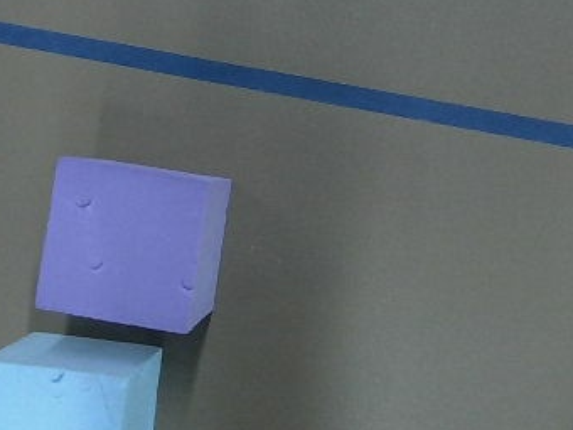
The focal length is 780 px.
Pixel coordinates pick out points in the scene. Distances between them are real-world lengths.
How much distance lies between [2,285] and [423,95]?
0.703 feet

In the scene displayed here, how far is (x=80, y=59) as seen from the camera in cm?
35.7

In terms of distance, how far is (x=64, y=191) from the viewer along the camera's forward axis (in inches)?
11.80

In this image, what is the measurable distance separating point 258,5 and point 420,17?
0.074 metres

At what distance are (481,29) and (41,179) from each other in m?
0.213

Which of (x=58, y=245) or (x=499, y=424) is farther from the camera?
(x=499, y=424)

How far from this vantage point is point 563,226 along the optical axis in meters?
0.348

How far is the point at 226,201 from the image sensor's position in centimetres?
35.3

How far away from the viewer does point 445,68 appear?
1.139 ft

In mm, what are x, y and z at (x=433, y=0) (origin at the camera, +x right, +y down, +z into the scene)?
(66, -96, 345)

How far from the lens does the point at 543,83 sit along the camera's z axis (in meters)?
0.345

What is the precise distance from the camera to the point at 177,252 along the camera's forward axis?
29.8 cm

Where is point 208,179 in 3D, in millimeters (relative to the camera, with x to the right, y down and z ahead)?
(-30, -14, 299)

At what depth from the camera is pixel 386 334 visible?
35.6cm

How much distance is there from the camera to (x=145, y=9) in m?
0.354

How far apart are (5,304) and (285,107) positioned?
160 mm

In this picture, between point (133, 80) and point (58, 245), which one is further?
point (133, 80)

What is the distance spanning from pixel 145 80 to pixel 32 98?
54mm

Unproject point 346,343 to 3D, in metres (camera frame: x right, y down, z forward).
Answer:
(0.027, 0.058, 0.358)

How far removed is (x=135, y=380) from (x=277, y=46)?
0.518ft
